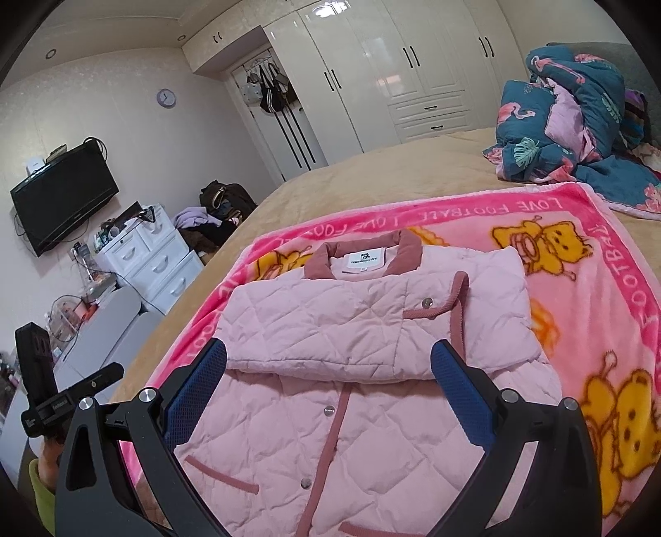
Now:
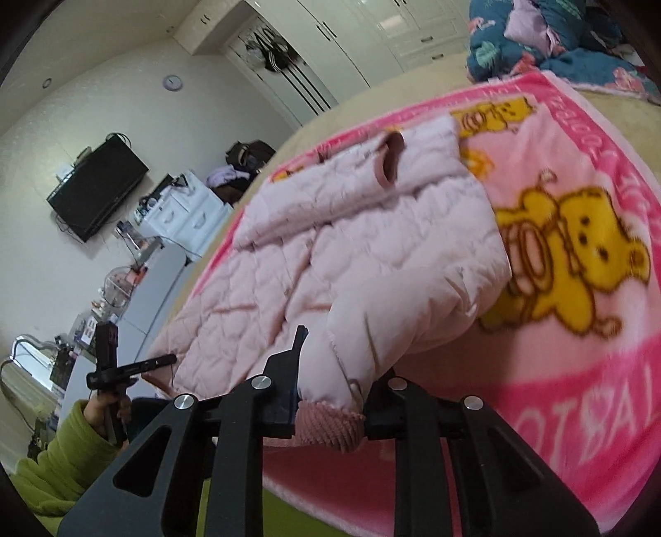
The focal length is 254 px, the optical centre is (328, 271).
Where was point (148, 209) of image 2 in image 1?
[109, 238]
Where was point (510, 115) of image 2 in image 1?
[564, 249]
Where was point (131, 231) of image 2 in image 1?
[87, 258]
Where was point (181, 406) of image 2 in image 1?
on the gripper
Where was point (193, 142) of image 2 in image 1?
[171, 171]
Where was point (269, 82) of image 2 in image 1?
[259, 122]
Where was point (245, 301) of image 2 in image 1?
[238, 471]
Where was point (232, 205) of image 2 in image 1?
[199, 254]
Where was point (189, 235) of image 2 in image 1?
[147, 279]
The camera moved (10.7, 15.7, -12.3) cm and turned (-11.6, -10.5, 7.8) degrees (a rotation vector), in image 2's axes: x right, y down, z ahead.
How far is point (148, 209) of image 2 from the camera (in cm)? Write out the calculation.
In image 1: (109, 238)
Lens distortion: too large to triangulate
Estimated depth ≈ 140.8 cm
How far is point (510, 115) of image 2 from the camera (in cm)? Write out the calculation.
In image 1: (564, 249)
Lens distortion: too large to triangulate
Estimated depth ≈ 33.5 cm
